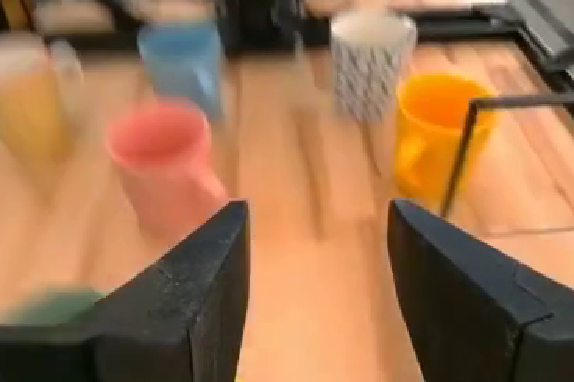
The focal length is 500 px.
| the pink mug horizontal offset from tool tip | 12.0 cm left |
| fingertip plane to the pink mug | 33.8 cm |
